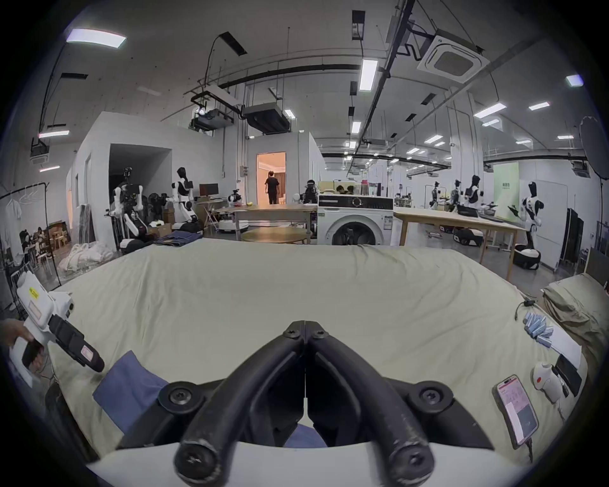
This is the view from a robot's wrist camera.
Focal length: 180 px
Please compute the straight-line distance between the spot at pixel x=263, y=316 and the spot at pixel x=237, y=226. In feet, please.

5.3 feet

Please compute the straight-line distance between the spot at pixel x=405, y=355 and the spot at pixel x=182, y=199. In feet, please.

13.8 feet

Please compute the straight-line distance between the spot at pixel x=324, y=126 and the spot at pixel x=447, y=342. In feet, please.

30.6 feet

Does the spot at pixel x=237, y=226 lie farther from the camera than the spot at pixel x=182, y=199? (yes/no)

no

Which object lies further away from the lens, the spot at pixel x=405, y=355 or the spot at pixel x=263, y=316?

the spot at pixel x=263, y=316

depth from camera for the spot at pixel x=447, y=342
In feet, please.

0.9 feet

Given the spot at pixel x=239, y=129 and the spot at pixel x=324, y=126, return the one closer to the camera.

the spot at pixel x=239, y=129

